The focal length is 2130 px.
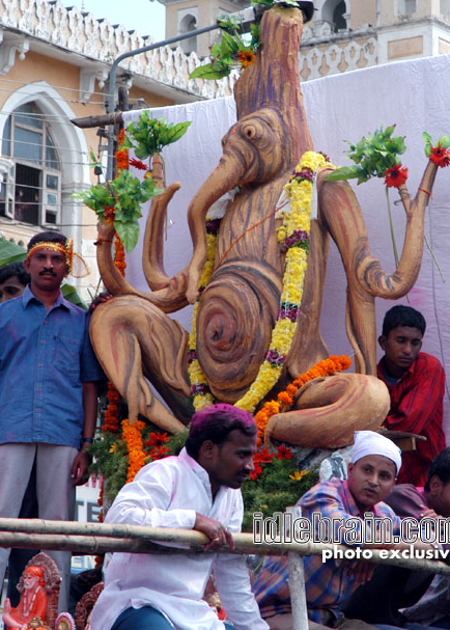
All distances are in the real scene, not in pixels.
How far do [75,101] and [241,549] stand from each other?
26077 millimetres

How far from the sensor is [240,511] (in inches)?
278

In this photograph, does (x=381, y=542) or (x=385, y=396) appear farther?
(x=385, y=396)

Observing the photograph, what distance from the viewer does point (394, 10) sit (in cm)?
4492

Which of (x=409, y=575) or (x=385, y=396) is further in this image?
(x=385, y=396)

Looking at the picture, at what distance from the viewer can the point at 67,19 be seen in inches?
1217

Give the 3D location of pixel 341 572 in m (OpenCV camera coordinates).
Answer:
(0.39, 0.86, 7.11)

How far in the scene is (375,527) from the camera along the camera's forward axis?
23.3 feet

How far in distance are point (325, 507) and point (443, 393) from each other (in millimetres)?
3070

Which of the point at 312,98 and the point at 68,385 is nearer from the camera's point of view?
the point at 68,385

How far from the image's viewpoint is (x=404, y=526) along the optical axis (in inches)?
297

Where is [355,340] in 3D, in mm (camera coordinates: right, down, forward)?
(620, 124, 10132)

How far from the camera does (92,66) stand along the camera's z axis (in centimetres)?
3171

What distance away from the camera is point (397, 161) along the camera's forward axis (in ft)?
33.2

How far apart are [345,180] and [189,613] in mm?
4306

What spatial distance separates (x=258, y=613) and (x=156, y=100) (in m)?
27.4

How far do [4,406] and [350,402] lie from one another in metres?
1.54

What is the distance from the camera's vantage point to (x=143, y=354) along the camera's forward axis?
35.9 feet

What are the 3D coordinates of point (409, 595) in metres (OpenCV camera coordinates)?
(0.66, 1.01, 7.67)

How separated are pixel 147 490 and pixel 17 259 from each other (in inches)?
241

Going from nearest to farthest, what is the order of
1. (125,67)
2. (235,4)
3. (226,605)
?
(226,605) → (125,67) → (235,4)

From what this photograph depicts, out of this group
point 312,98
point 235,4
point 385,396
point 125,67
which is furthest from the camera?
point 235,4

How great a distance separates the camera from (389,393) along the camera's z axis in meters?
10.0
